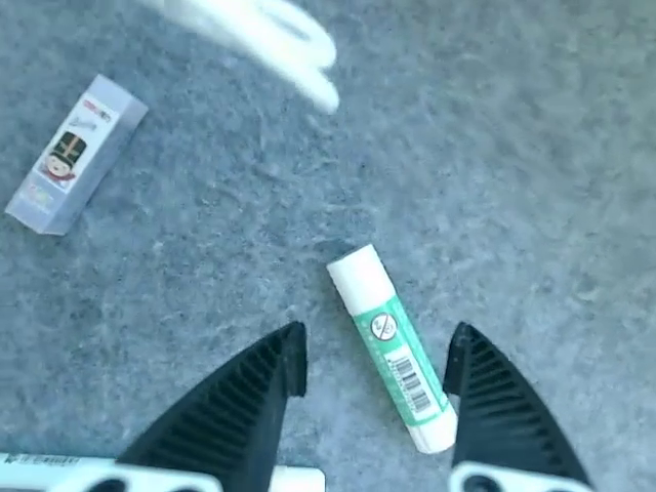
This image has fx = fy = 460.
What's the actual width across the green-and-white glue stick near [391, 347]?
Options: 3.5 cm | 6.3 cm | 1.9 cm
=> 1.9 cm
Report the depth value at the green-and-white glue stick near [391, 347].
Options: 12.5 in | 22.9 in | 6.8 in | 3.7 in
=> 6.8 in
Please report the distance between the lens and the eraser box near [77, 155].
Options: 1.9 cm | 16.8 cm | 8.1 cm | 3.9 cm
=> 16.8 cm
